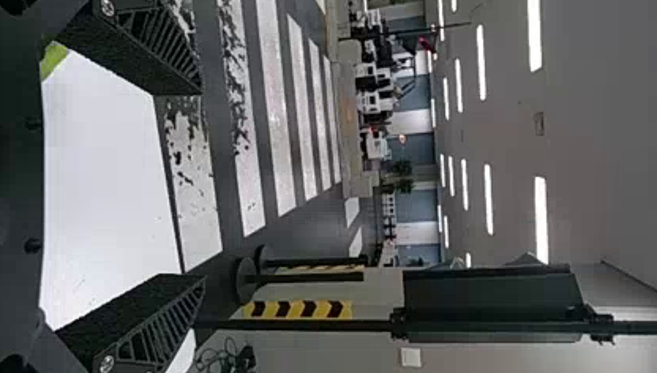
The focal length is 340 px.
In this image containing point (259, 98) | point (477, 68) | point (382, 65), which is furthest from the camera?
point (382, 65)

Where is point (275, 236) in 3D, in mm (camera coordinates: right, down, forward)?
(-489, 460, 3185)

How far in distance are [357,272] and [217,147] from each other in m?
1.260

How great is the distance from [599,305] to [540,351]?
43.5 cm

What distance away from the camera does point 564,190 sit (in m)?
3.200

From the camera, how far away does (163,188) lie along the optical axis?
26.24 inches

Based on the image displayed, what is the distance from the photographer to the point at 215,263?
7.176ft

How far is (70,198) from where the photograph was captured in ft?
1.572

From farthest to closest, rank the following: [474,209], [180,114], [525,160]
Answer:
1. [474,209]
2. [525,160]
3. [180,114]

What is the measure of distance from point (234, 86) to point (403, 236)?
13034 millimetres

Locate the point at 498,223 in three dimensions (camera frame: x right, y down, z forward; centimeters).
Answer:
(278.6, 60.9, 559.5)

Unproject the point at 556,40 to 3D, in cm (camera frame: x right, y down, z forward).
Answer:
(212.3, -136.2, 313.7)

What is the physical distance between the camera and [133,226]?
0.587 metres

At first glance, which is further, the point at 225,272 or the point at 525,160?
the point at 525,160

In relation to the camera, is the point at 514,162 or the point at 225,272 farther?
the point at 514,162

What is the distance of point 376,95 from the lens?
29.783 feet

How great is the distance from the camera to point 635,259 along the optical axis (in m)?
2.278

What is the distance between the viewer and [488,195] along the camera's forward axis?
6047 millimetres

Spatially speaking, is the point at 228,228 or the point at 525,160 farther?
the point at 525,160

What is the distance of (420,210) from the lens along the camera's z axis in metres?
14.539

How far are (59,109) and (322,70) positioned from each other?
547.7 centimetres

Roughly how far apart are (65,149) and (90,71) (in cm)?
13.5

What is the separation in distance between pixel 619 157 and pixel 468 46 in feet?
17.003
